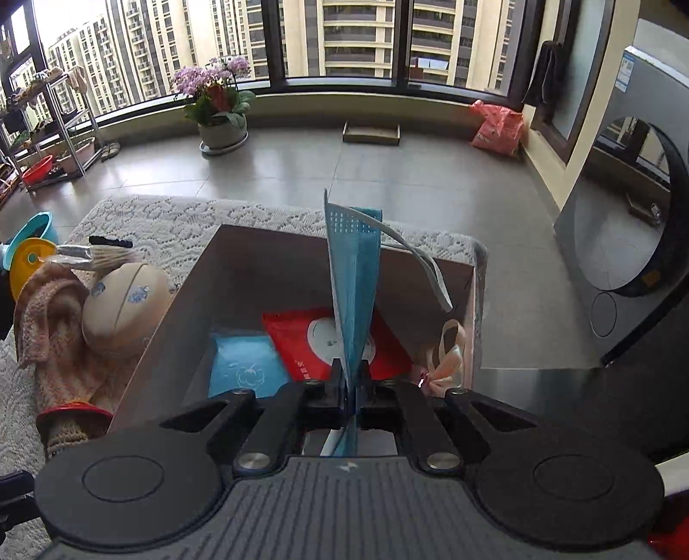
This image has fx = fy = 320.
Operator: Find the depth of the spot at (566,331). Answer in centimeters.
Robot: Looks like 85.4 cm.
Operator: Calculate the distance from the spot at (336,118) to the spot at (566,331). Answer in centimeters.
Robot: Roughly 152.6 cm in a straight line.
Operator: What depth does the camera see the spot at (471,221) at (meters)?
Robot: I'd say 1.160 m.
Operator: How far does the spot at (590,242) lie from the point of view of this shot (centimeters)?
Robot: Roughly 79.3 cm.
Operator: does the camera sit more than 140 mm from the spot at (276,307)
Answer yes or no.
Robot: yes
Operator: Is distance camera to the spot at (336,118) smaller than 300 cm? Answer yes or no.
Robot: yes
